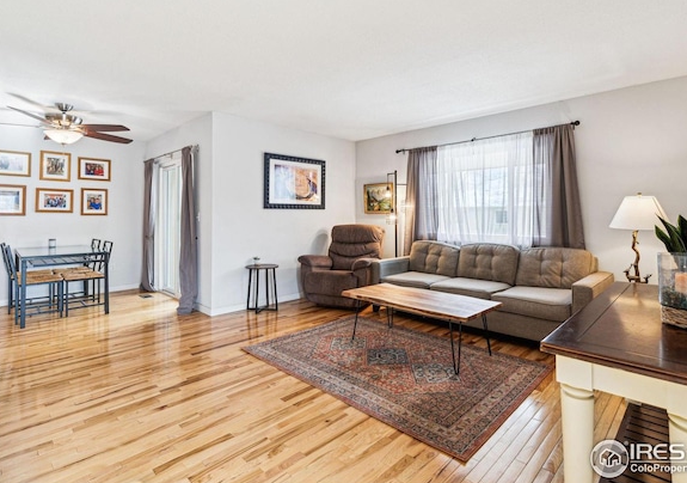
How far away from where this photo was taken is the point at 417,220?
5.22 m

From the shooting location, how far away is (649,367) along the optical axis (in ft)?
3.41

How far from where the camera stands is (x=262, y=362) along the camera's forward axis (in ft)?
10.1

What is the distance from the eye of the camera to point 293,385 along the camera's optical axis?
2663mm

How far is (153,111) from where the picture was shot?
4.50 m

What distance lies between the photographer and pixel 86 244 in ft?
18.9

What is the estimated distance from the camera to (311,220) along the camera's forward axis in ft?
18.5

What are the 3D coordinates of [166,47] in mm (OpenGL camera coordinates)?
(-1326, 1460, -2792)

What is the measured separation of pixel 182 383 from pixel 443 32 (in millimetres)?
3156

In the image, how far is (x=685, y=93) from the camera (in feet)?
10.6

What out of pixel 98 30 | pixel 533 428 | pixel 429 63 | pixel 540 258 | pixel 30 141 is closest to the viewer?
pixel 533 428

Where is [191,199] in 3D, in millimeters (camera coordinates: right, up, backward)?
(-1944, 544, -4743)

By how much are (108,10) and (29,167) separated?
4213 mm

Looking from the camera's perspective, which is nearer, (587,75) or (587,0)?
(587,0)

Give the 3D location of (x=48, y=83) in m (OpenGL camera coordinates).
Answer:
(-2.75, 1.48, -3.50)

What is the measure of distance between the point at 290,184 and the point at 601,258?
395 cm

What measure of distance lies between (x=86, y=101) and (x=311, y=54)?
2.77m

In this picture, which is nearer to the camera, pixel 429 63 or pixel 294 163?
pixel 429 63

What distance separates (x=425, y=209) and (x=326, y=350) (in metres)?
2.68

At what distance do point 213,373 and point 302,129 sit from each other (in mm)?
3710

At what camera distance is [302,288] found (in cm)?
533

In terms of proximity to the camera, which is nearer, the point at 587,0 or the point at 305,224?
the point at 587,0

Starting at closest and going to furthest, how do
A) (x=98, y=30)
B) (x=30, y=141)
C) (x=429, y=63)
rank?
1. (x=98, y=30)
2. (x=429, y=63)
3. (x=30, y=141)
